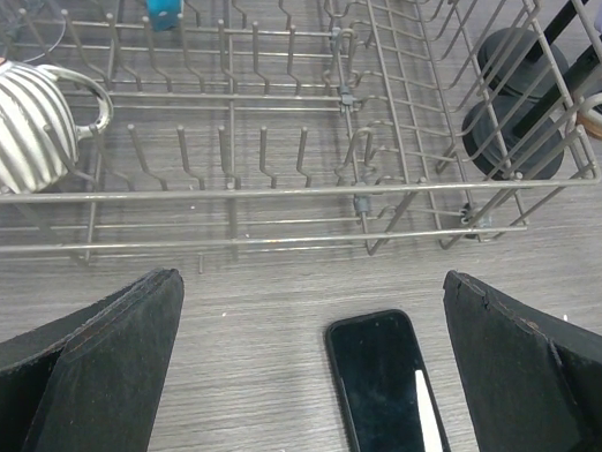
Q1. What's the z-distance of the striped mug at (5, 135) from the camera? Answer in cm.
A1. 28.0

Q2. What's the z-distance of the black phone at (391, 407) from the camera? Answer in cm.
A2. 35.2

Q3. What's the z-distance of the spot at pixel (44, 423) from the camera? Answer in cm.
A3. 7.6

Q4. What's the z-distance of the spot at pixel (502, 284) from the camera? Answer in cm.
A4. 41.6

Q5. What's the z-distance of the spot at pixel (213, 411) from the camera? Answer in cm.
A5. 34.7

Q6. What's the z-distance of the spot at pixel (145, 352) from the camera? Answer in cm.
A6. 11.9

